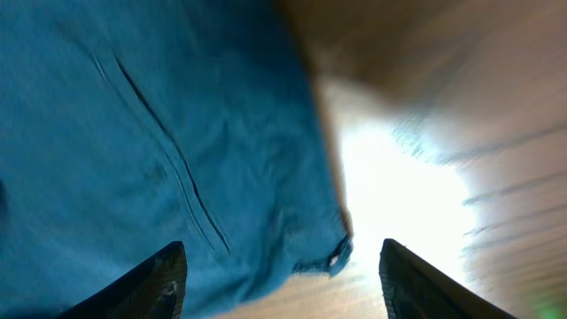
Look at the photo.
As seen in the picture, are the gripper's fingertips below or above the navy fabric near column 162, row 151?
below
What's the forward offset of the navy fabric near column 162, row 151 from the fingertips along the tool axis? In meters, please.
0.088 m
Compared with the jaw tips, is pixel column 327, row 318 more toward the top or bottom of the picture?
bottom
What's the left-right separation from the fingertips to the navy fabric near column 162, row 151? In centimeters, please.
7.2 cm left
